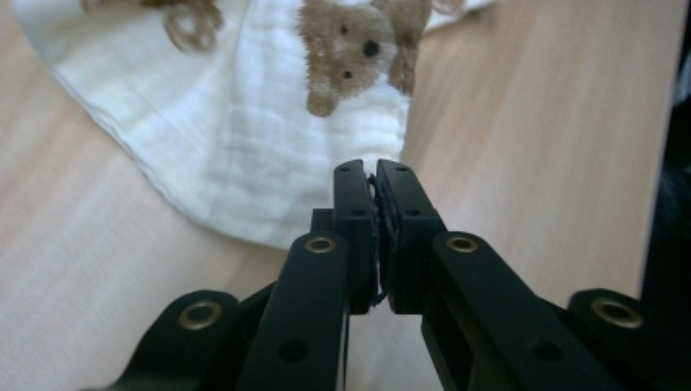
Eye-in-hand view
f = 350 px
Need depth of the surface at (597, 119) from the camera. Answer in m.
Depth: 0.169 m.
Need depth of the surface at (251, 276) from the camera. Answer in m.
Depth: 0.118 m.
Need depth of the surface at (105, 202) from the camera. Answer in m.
Depth: 0.118 m.
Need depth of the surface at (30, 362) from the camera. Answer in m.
Depth: 0.100 m.
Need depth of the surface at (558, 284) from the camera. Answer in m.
Depth: 0.137 m.
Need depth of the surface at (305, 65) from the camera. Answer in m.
Depth: 0.111 m.
